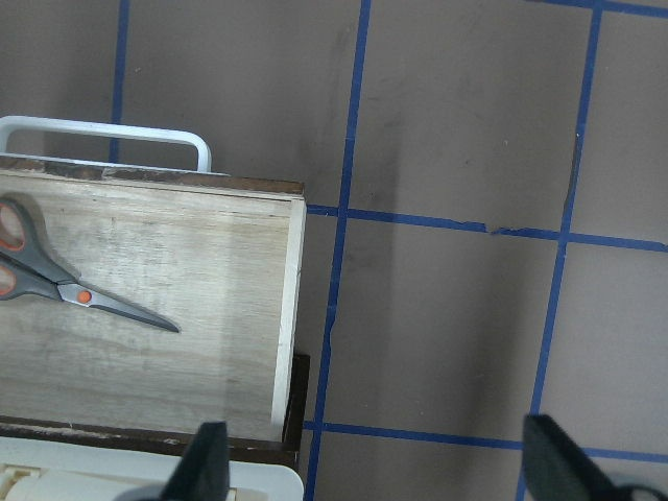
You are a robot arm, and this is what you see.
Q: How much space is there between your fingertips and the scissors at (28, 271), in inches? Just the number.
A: 14
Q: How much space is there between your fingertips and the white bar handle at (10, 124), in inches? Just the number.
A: 15
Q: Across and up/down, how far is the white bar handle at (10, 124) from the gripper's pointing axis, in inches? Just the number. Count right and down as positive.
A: -10, -5
